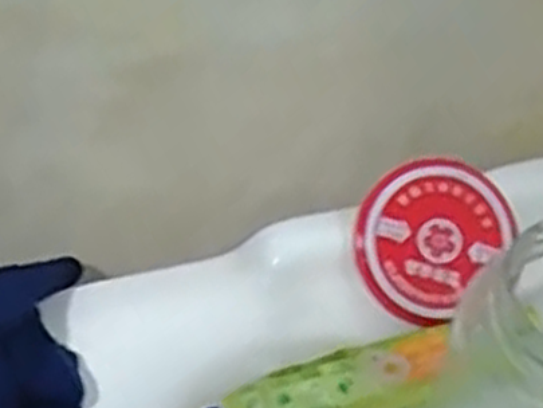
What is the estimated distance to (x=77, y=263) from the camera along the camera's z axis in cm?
46.1

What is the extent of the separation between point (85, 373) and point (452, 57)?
20.9 centimetres

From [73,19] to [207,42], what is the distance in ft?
0.180

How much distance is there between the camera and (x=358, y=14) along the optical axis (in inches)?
17.35

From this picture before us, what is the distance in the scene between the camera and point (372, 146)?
0.481 m

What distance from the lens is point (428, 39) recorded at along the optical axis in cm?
45.8

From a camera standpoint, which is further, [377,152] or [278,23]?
[377,152]

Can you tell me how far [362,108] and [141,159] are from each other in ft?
0.329

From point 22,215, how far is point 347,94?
0.150 m

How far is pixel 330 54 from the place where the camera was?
44.8 cm

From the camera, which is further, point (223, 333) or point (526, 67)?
point (526, 67)

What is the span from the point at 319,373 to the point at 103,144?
0.133m

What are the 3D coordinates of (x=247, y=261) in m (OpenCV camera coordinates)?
(-0.010, 0.024, 0.448)

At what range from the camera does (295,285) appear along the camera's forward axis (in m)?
0.439

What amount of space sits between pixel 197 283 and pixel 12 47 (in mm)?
122

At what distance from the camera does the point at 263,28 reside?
434 mm

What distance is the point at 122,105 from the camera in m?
0.439

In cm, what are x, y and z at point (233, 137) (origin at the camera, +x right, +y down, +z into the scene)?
(-1.6, -2.9, 45.7)

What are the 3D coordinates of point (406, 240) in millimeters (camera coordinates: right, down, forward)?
(57, 16, 442)

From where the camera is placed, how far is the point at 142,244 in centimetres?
47.1
